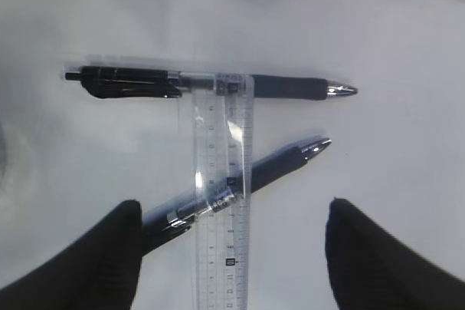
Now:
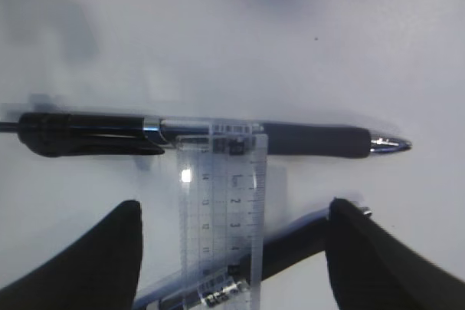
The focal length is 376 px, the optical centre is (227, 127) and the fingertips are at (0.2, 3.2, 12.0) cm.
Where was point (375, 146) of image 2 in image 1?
[332, 91]
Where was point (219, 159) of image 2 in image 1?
[220, 100]
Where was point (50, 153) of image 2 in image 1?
[101, 95]
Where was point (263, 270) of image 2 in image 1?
[252, 185]
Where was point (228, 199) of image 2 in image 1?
[227, 130]
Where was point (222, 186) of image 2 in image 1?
[223, 120]
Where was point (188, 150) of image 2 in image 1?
[198, 93]
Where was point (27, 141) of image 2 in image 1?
[86, 86]
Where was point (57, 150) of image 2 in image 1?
[107, 93]
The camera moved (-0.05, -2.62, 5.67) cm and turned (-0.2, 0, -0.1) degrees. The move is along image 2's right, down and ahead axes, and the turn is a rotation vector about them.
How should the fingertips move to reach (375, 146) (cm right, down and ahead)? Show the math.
Match in image 1: (332, 91)
Lens distortion: small
With the camera's turn undone = (332, 91) rotated by (0.2, 0, 0.1) degrees = (332, 90)
Parallax in y = 90 - 146 = -56 px
Pixels from centre = 90 - 127 = -37 px
Depth = (focal length × move down - pixels from centre × move ahead) / parallax = (376 × (-2.62) - (-37) × 5.67) / (-56) = (-985.12 - (-209.79)) / (-56) = -775.33 / (-56) = 13.8 cm
Right of the camera = (x - centre x) × depth / focal length = (375 - 227) × 13.8 / 376 = 5.4 cm
Down from the camera = (y - centre y) × depth / focal length = (146 - 127) × 13.8 / 376 = 0.7 cm
Offset = (right, down, depth) - fingertips = (5.4, 0.7, 13.8) - (0.2, 3.2, 12.0) = (5.2, -2.5, 1.8) cm
Would the fingertips close on that exact spot? no
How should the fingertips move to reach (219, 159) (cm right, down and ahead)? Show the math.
Match in image 1: (220, 100)
Lens distortion: small
With the camera's turn undone = (220, 100) rotated by (0.2, 0, 0.1) degrees = (220, 99)
Parallax in y = 99 - 159 = -60 px
Pixels from centre = 99 - 127 = -28 px
Depth = (focal length × move down - pixels from centre × move ahead) / parallax = (376 × (-2.62) - (-28) × 5.67) / (-60) = (-985.12 - (-158.76)) / (-60) = -826.36 / (-60) = 13.8 cm
Right of the camera = (x - centre x) × depth / focal length = (219 - 227) × 13.8 / 376 = -0.3 cm
Down from the camera = (y - centre y) × depth / focal length = (159 - 127) × 13.8 / 376 = 1.2 cm
Offset = (right, down, depth) - fingertips = (-0.3, 1.2, 13.8) - (0.2, 3.2, 12.0) = (-0.5, -2.0, 1.8) cm
Would the fingertips close on that exact spot? no
